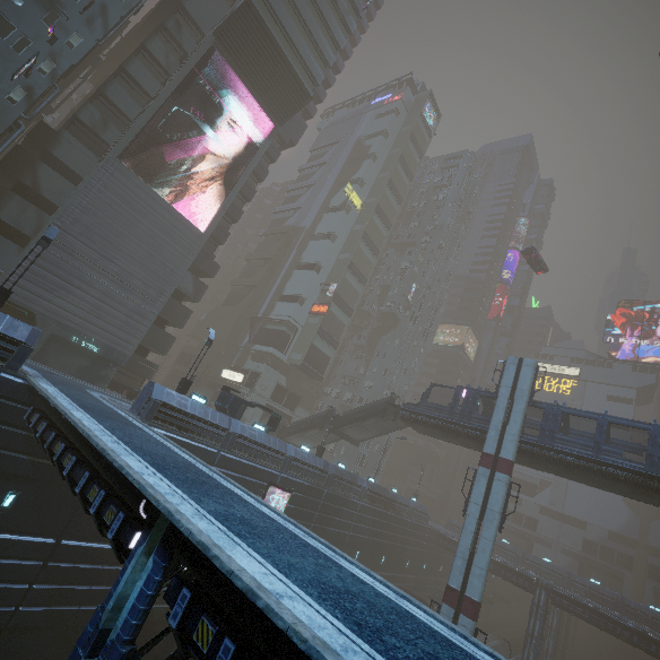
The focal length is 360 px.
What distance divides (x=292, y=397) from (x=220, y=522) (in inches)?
1862

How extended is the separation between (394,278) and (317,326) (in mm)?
23945

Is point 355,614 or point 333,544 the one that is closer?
point 355,614

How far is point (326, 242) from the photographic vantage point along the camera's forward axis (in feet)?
187

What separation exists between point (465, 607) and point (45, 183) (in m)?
40.8

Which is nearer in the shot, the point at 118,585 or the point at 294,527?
the point at 118,585

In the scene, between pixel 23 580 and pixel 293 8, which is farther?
pixel 293 8

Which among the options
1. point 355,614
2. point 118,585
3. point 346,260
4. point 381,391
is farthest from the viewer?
point 381,391

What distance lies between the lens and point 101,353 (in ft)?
91.2

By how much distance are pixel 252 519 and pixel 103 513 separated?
12.0 ft

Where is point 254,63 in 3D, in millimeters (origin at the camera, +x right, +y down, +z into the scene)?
(-6943, -24749, 33740)

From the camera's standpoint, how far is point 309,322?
54002 mm

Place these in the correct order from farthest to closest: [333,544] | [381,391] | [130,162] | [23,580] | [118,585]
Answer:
[381,391], [130,162], [333,544], [23,580], [118,585]

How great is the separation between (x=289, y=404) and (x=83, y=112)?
40.0 metres

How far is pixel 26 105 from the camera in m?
24.6

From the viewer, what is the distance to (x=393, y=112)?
6720 cm

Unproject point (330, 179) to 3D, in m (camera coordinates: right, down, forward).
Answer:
(0.19, -28.01, 67.05)

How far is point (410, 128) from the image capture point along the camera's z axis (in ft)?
217

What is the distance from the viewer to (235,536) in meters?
6.96

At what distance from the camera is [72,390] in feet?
61.8

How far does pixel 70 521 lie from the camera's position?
1780 cm

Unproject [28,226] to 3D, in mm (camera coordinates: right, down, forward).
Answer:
(-21521, -7406, 26442)

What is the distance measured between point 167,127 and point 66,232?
1206 inches
